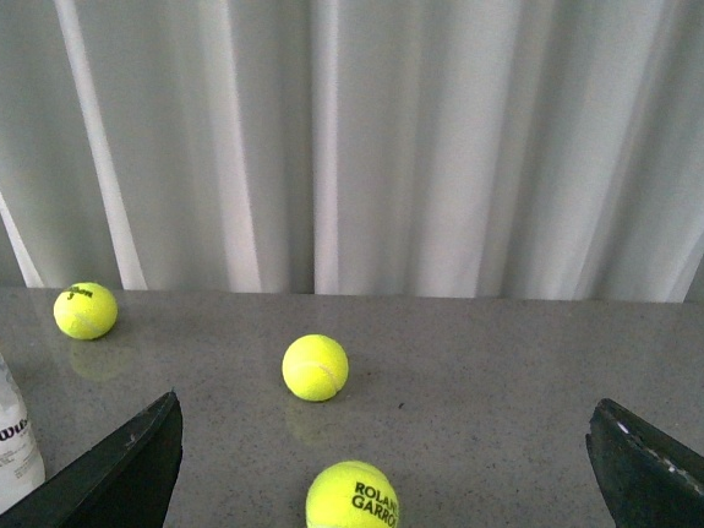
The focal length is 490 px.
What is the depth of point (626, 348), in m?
0.61
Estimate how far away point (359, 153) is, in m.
0.61
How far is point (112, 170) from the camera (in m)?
0.60
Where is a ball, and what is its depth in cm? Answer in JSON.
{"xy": [352, 499], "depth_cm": 33.5}
